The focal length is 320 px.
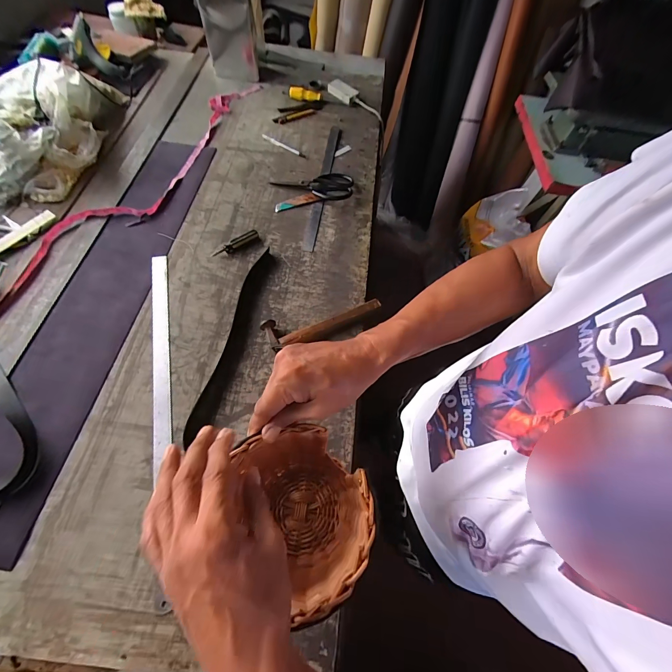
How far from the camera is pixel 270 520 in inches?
8.96

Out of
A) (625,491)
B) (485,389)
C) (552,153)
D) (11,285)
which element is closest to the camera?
(625,491)

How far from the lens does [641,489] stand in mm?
170

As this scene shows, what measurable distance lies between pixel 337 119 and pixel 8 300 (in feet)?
3.17

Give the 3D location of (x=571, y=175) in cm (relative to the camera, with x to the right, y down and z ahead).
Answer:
(80.8, -55.2, 110.8)

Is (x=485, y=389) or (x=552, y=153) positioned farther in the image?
(x=552, y=153)

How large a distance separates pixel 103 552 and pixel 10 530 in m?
0.14

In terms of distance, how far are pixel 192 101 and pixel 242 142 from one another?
1.005ft

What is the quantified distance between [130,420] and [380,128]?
103.8cm

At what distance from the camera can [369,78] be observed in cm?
111.5

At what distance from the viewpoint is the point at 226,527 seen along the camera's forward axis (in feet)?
0.64

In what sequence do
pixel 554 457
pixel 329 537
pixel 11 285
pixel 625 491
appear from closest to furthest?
pixel 625 491, pixel 554 457, pixel 329 537, pixel 11 285

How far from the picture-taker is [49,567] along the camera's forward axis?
461mm

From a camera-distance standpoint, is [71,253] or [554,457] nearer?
[554,457]

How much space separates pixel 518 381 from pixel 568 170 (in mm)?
1213

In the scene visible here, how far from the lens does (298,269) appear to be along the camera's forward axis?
0.73 metres

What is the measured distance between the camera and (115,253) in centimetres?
72.9

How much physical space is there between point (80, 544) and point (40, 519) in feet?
0.25

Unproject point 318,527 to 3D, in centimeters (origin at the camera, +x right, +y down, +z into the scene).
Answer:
(-2.7, 29.1, 49.0)

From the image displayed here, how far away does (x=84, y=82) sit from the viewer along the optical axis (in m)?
0.86

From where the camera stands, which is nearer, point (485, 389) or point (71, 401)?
point (485, 389)

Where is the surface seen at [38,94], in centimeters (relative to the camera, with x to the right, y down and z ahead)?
(-71.6, -58.1, 77.6)

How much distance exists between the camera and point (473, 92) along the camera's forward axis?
1.43 meters
